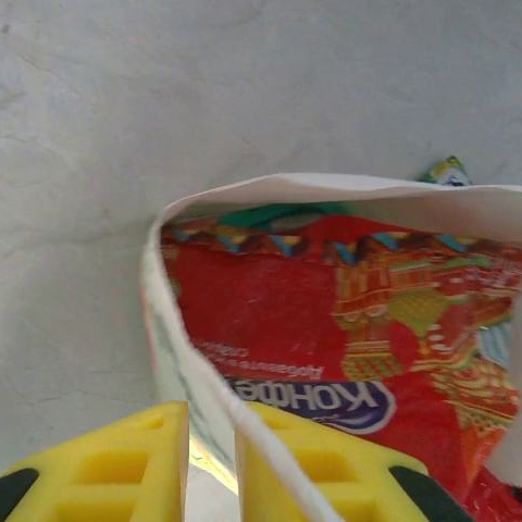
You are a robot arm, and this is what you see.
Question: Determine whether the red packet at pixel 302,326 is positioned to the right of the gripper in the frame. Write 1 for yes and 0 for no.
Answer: 1

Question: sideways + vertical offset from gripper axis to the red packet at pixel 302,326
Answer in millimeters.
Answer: To line the gripper up with the red packet at pixel 302,326 in its own frame, it should move 41 millimeters to the right and 37 millimeters down.

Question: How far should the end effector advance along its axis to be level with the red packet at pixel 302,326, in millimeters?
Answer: Moving straight along its axis, the tool tip reaches the level of the red packet at pixel 302,326 after 90 millimeters.

